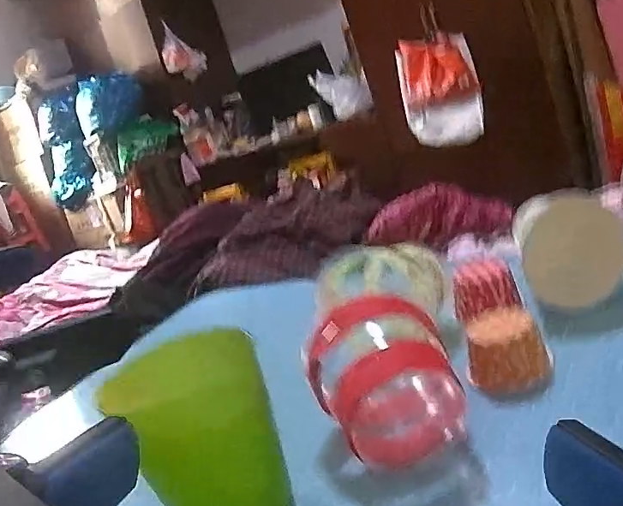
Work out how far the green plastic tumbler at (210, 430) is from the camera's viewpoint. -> Close to 0.25 metres.
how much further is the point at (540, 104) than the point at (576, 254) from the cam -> 2.03 metres behind.
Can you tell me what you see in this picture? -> I see a cluttered room with a light blue tabletop in front holding a green cup, a clear and red container and a few other small items, with rumpled fabric and hanging bags behind.
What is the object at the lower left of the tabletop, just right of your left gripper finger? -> A green cup.
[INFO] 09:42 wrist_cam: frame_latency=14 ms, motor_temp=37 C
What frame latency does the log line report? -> 14 ms
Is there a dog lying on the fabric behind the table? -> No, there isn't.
